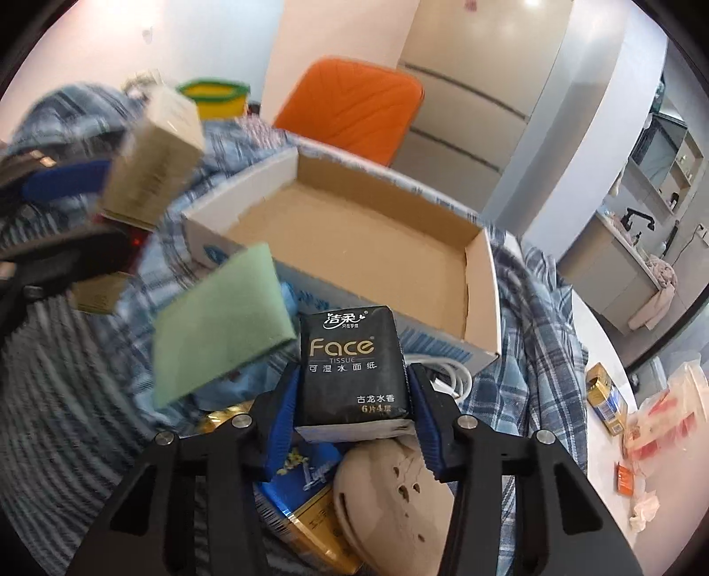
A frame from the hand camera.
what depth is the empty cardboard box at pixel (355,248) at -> 252 mm
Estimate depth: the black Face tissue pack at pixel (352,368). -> 113 mm
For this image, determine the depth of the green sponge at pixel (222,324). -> 121 mm
